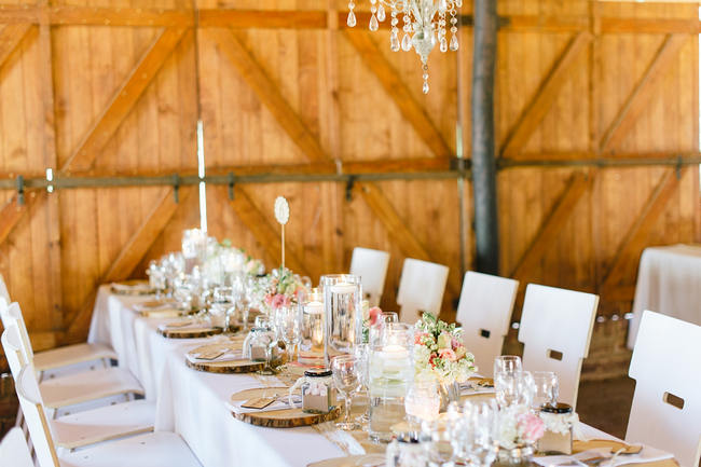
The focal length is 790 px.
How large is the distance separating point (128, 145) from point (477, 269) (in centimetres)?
303

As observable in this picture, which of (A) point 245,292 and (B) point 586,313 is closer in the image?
(B) point 586,313

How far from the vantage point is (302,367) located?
3.05 metres

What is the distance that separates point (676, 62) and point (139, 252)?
516 centimetres

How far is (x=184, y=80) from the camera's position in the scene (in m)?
6.12

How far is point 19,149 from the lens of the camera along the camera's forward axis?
5730 mm

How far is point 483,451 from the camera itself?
6.12 ft

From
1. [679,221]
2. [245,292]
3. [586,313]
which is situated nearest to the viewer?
[586,313]

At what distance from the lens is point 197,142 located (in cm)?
620

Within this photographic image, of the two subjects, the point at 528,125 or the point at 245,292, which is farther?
the point at 528,125

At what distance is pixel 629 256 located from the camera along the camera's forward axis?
24.1ft

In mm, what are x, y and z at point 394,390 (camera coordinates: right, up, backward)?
(124, -447, -2250)

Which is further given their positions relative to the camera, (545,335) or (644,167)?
(644,167)

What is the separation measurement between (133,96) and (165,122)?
31 centimetres

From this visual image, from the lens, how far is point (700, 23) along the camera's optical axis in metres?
7.40

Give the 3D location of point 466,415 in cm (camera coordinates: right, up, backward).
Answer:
(27, -42, -183)

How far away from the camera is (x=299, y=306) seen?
3082 mm

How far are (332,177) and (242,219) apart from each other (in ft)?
2.69

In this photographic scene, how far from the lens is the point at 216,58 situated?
20.3 feet

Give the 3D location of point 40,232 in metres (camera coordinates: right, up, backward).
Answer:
(-2.27, 0.01, -5.80)

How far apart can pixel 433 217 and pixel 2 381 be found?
363 centimetres

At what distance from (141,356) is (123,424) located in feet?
2.28

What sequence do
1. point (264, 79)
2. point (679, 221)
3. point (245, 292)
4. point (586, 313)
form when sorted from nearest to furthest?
1. point (586, 313)
2. point (245, 292)
3. point (264, 79)
4. point (679, 221)
